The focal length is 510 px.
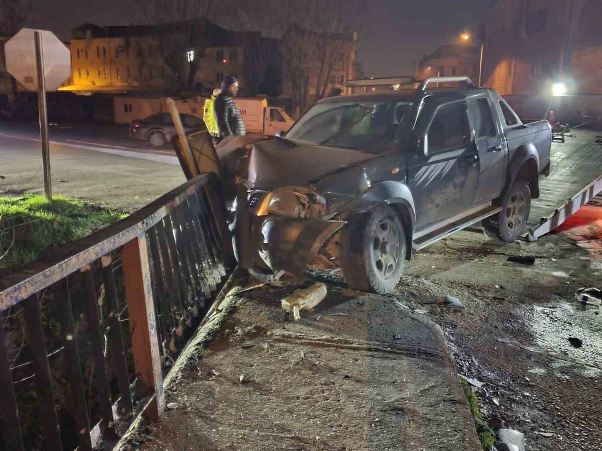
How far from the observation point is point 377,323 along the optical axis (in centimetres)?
395

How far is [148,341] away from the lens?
8.70 ft

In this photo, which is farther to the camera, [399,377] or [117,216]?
[117,216]

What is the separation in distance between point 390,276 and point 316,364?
1.54 metres

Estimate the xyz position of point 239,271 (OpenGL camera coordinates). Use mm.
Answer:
(-573, -427, -4764)

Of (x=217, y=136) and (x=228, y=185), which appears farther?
(x=217, y=136)

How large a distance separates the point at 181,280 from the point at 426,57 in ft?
257

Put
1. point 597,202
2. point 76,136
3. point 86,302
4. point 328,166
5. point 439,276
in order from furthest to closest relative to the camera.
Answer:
point 76,136, point 597,202, point 439,276, point 328,166, point 86,302

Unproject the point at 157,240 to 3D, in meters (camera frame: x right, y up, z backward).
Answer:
(-0.91, -0.09, -3.28)

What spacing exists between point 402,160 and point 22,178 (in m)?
9.12

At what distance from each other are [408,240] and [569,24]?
4676 cm

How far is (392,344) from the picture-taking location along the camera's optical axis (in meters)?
3.61

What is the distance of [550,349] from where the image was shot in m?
3.85

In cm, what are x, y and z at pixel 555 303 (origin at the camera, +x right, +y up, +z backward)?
(237, -72, -477)

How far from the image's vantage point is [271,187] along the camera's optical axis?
14.0 ft

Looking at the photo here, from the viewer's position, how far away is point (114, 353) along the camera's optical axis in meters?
2.54

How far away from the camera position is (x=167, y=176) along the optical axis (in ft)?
37.4

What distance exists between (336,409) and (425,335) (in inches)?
47.6

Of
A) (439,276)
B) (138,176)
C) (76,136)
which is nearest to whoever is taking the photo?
(439,276)

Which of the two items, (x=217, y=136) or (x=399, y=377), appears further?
(x=217, y=136)

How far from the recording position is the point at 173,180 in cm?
1072

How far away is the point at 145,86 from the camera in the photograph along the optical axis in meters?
58.4

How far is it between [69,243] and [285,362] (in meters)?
1.62
